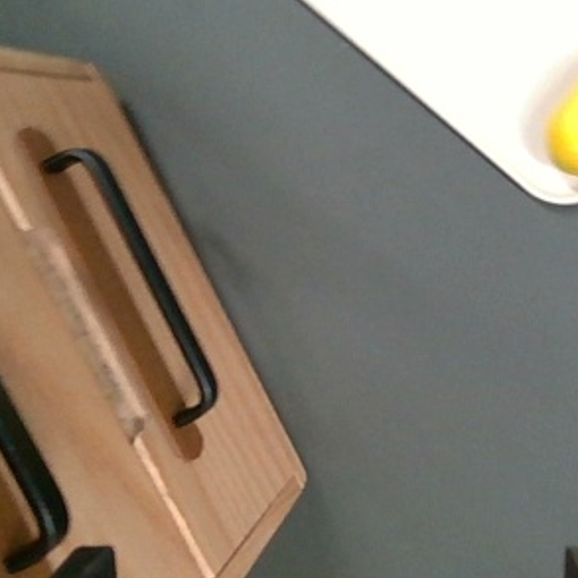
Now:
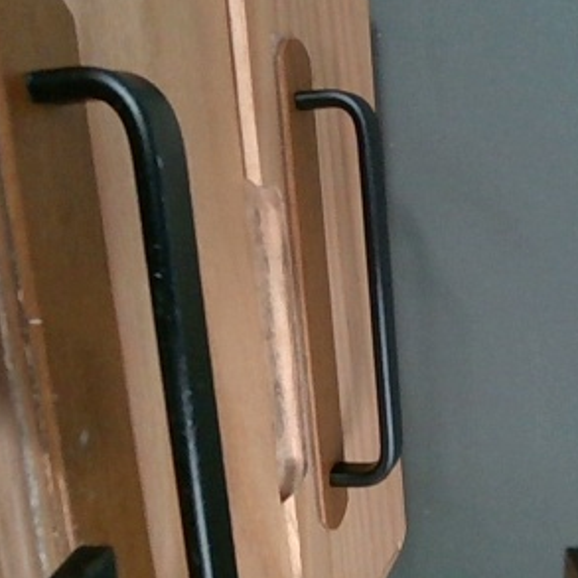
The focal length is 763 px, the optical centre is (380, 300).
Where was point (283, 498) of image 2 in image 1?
[131, 440]
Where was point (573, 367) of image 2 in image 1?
[366, 292]
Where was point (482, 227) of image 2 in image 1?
[258, 215]
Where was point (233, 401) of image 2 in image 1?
[53, 375]
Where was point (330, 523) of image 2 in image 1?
[188, 455]
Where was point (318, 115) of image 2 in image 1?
[70, 173]
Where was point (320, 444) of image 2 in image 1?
[155, 400]
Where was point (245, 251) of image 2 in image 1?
[33, 276]
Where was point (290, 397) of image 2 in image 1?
[118, 372]
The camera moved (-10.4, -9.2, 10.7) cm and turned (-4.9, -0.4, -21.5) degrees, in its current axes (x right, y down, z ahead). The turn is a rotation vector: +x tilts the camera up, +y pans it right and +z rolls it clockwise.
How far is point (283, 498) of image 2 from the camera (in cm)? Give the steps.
In image 1: (131, 440)
Lens distortion: small
Without the rotation = (131, 440) rotated by (4.9, 0.4, 21.5) degrees = (117, 276)
Shift in y = 276 - 498 = -222 px
Pixels from centre = 276 - 300 = -24 px
Depth = (focal length * move down - pixels from centre * move ahead) / shift = (763 * (-9.2) - (-24) * 10.7) / (-222) = (-7019.6 - (-256.8)) / (-222) = -6762.8 / (-222) = 30.5 cm
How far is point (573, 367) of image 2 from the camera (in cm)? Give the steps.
In image 1: (366, 292)
Lens distortion: small
Without the rotation = (366, 292) rotated by (4.9, 0.4, 21.5) degrees = (387, 224)
Shift in x = 387 - 573 = -186 px
Pixels from centre = 387 - 380 = 7 px
Depth = (focal length * move right - pixels from centre * move ahead) / shift = (763 * (-10.4) - 7 * 10.7) / (-186) = (-7935.2 - 74.9) / (-186) = -8010.1 / (-186) = 43.1 cm
